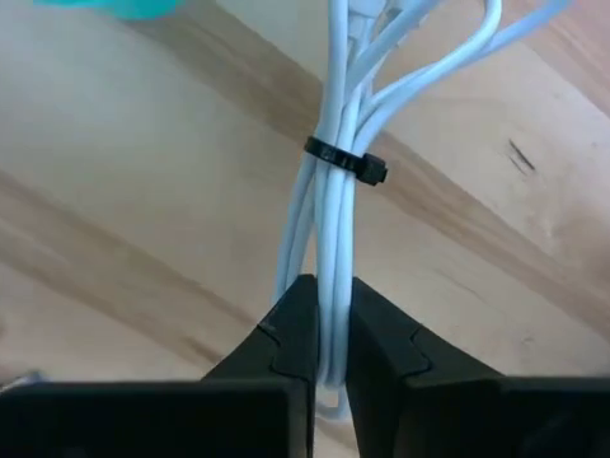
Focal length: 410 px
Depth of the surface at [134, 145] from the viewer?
120 millimetres

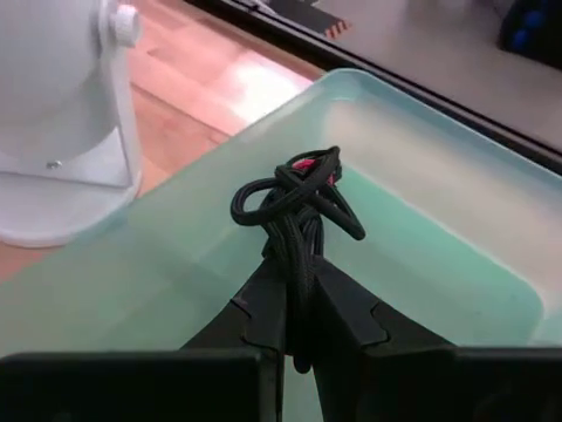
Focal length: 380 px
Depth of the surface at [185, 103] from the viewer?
302 millimetres

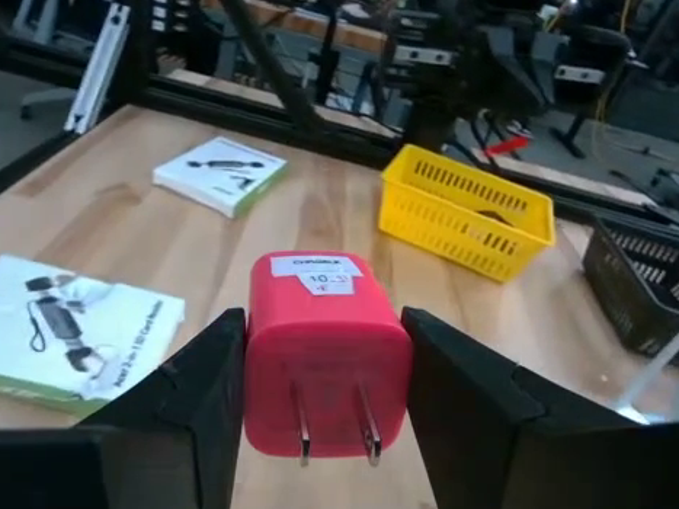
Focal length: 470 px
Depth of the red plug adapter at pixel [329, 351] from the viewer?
89 millimetres

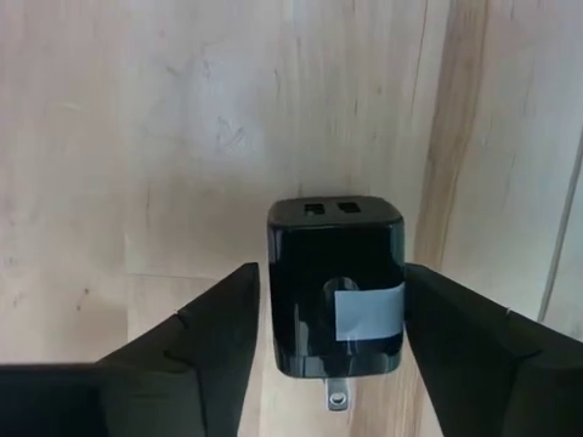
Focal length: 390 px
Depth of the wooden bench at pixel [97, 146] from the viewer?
111 millimetres

